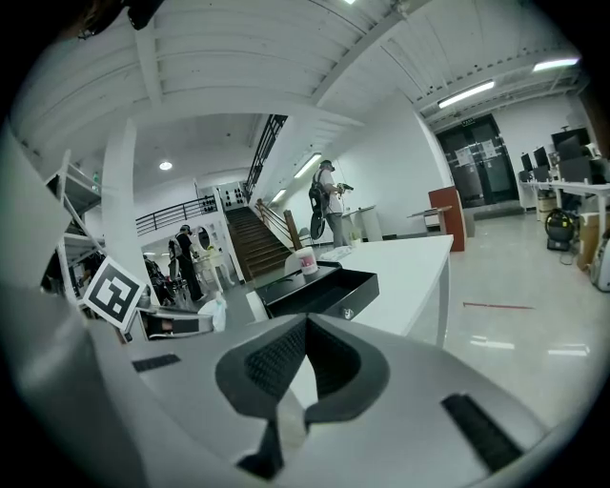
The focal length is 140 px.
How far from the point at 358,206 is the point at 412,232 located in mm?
1334

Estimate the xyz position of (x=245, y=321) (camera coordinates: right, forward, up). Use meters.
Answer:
(-0.681, 1.375, -0.842)

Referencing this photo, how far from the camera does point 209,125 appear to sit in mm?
3445

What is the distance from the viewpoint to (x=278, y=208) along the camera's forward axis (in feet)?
19.652

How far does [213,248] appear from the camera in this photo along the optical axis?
2955 mm

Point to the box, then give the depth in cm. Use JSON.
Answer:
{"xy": [319, 291], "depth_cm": 38.4}

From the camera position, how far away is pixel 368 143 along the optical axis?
8.250ft

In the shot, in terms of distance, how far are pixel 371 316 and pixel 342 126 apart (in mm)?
3723

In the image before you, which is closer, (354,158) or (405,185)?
(405,185)

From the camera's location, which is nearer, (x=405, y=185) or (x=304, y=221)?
(x=405, y=185)

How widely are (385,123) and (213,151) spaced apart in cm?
630.4

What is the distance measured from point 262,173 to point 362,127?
3047 mm

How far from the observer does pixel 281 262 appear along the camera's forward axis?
3.707 m

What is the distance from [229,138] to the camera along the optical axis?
4561 millimetres

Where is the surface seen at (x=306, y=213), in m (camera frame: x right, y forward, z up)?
(-0.067, 5.012, 1.100)

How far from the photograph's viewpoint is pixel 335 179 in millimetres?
3574

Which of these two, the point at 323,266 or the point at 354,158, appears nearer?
the point at 323,266

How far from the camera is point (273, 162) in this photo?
3.334m
